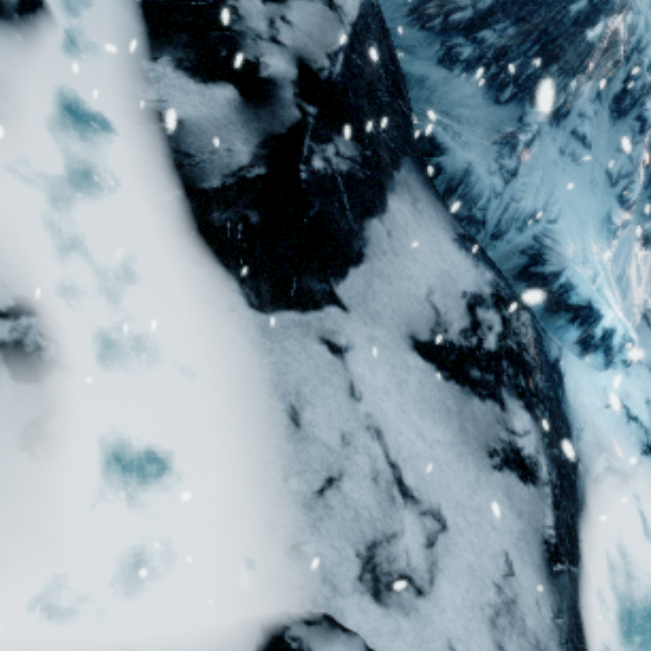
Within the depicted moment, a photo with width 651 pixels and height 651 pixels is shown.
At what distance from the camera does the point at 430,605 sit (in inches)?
222

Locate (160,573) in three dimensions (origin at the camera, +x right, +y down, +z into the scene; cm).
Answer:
(-112, 168, 472)

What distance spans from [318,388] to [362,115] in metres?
3.44

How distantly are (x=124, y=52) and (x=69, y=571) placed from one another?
4885mm

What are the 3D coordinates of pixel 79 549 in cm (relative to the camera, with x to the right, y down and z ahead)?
(-156, 142, 440)

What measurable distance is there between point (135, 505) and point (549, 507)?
4662mm

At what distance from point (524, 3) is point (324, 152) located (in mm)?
5574

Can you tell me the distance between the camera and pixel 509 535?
22.2 ft

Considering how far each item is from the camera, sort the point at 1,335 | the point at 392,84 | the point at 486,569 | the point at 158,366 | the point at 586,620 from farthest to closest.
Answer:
the point at 392,84 → the point at 586,620 → the point at 486,569 → the point at 158,366 → the point at 1,335

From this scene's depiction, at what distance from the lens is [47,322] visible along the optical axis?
4.79 m

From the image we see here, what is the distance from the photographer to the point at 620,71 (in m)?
11.9

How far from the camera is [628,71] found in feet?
39.0

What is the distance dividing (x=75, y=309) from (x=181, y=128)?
2.23 m

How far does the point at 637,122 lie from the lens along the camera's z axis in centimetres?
1221

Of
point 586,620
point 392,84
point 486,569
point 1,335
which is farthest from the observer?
point 392,84

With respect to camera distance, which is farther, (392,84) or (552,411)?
(392,84)

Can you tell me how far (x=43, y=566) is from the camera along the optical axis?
4181mm

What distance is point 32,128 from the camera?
18.3 ft

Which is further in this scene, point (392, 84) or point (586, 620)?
point (392, 84)

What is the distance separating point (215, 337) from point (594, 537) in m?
5.81

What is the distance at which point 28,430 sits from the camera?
4.36 m

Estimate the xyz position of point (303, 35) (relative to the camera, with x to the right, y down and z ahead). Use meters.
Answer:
(-0.24, -3.22, 7.42)

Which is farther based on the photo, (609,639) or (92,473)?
(609,639)
